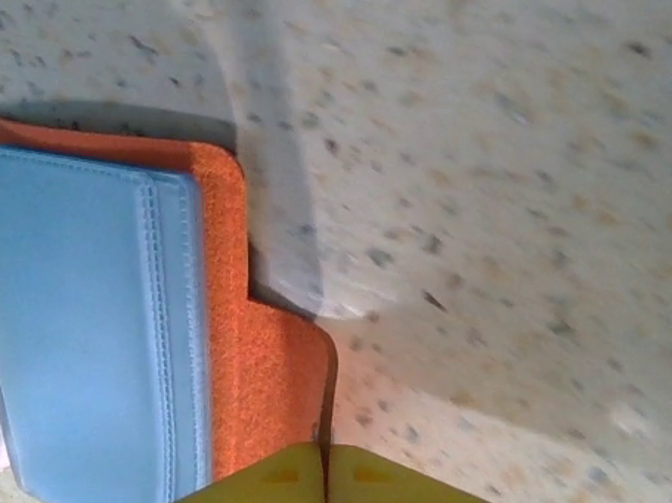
Please tell me the depth of the surface at 468,86 as seen from the camera. 88 mm.
how far is the surface at 532,201 from the surface at 167,6 in real life 73 mm.
what is distance of the surface at 265,121 to the camera 103 mm.
Can you tell how far the surface at 532,201 is from the camera? 89 mm.
Please report the distance between the lens and the surface at 167,6. 104 mm.
If you measured straight from the surface at 421,440 to the surface at 265,121 with a ruler, what would you get? 67 mm.
Tell me the distance from the camera to the surface at 421,440. 111 mm.
Along the viewing direction, how far away is the surface at 567,342? 94 mm.
